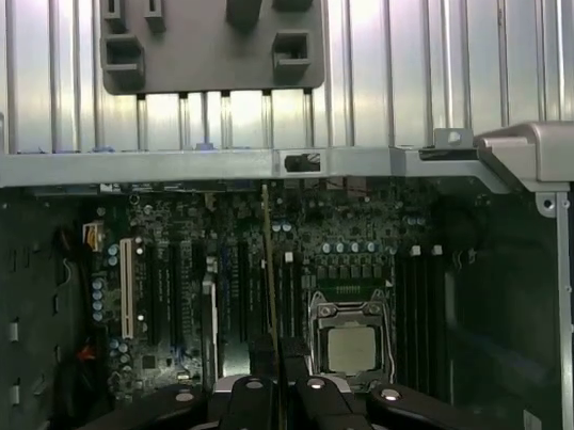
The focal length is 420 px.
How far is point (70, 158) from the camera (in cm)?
22.7
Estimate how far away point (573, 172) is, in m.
0.243
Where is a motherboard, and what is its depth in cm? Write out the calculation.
Location: (181, 252)
Endpoints: (93, 296), (395, 278)
Span in the image = √((395 − 93)² + (296 − 278)²) = 303 px
Physical span ≈ 27.2 cm
Distance = focal length × physical span ÷ span in the image = 420 × 27.2 ÷ 303 = 37.7 cm
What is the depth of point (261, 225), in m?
0.385
